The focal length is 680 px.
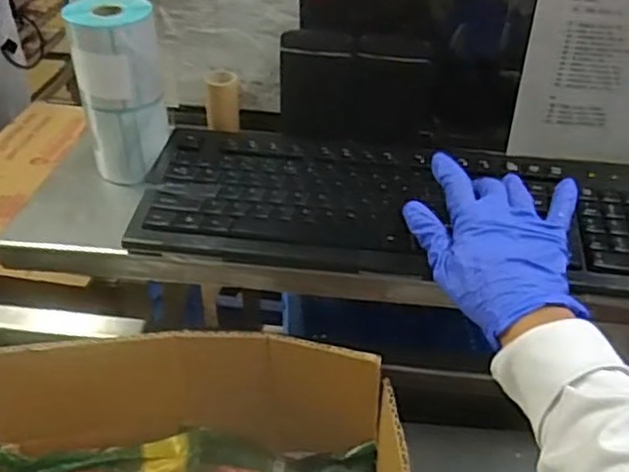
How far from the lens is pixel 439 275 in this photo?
0.463 m

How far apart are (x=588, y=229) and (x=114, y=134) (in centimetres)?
40.4

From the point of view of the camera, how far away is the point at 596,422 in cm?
33.5

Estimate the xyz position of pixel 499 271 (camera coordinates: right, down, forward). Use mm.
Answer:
(120, 23, 434)

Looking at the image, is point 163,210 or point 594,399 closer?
point 594,399

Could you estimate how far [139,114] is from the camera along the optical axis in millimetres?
587

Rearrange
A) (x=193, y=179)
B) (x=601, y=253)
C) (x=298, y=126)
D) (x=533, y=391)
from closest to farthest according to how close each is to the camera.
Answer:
(x=533, y=391) → (x=601, y=253) → (x=193, y=179) → (x=298, y=126)

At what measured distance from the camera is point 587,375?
35.8 centimetres

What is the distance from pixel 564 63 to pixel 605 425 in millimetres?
383

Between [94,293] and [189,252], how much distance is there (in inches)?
21.72

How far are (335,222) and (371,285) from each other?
2.32 inches

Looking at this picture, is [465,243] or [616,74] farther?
[616,74]

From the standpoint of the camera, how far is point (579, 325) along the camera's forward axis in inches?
15.58

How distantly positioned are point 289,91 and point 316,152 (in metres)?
0.067

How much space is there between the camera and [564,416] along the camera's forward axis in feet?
1.157

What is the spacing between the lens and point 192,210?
55.6 centimetres

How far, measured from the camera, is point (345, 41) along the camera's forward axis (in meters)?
0.583

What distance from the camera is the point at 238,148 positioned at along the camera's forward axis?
60.8 centimetres

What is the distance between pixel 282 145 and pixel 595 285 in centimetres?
29.1

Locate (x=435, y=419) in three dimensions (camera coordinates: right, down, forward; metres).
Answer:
(0.124, 0.189, 0.689)

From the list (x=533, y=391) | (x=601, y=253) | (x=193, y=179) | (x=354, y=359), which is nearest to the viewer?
(x=533, y=391)

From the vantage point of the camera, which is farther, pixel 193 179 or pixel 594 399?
pixel 193 179

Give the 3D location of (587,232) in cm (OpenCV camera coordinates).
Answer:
(22.0, -0.3, 53.5)
